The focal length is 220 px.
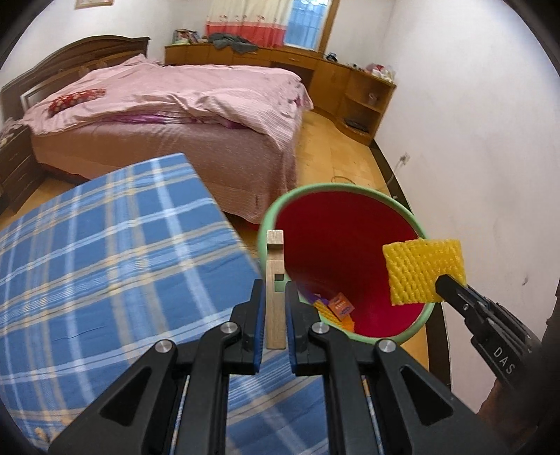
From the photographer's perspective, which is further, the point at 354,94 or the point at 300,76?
the point at 300,76

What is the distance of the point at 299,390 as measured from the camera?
0.144m

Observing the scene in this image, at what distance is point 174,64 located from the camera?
2.223 meters

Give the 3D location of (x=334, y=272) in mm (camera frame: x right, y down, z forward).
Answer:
(113, 83, 414)

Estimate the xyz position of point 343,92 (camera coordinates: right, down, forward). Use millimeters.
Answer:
(820, -1721, 2186)

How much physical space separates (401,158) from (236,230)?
1397mm

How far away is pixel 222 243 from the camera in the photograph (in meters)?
0.233

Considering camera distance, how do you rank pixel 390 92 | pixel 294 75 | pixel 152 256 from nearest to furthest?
pixel 152 256 < pixel 294 75 < pixel 390 92

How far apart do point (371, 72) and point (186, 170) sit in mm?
2550

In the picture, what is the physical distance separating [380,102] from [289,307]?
258.1 cm

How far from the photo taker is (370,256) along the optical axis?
1.169 ft

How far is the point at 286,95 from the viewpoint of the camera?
1.001 meters

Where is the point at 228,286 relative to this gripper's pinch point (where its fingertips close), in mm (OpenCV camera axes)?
(-48, 18, 69)

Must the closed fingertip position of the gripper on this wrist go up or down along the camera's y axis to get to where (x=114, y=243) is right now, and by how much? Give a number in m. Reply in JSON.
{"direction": "up", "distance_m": 0.020}

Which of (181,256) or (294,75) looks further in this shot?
(294,75)

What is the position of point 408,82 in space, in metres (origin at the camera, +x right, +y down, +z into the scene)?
(1.181, -1.342, 1.324)

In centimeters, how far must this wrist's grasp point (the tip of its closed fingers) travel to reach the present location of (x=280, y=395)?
10.0

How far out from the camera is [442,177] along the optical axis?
94.8 cm

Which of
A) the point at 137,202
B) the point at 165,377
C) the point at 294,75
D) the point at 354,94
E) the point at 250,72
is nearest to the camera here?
the point at 165,377

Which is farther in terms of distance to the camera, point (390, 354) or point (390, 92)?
point (390, 92)

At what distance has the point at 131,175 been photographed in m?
0.282

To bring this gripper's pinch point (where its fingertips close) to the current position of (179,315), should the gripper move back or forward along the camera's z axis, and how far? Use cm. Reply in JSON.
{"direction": "forward", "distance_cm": 3.9}

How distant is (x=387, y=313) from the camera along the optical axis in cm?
30.0

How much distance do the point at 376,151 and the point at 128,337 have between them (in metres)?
2.323

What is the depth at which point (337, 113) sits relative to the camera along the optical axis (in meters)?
2.296

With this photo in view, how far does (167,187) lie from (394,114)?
2106 millimetres

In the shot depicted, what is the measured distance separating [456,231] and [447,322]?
0.441 m
